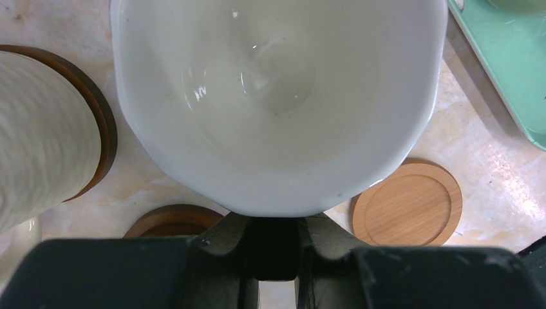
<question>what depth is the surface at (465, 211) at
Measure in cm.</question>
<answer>22.8 cm</answer>
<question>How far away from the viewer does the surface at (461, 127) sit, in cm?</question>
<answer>20.6 cm</answer>
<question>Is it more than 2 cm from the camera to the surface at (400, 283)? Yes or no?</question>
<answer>yes</answer>
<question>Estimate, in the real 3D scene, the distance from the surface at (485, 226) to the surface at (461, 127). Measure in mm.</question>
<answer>94 mm</answer>
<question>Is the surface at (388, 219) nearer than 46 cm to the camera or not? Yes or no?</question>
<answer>yes</answer>
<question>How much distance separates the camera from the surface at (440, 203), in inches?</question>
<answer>8.6 in</answer>
